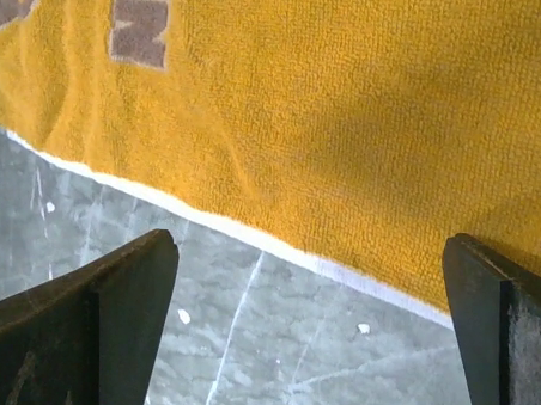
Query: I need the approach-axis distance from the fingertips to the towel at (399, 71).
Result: Still 0.040 meters.
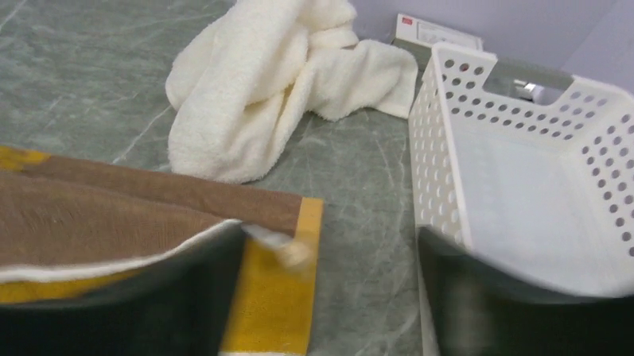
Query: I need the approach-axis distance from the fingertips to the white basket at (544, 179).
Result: Still 0.155 meters.
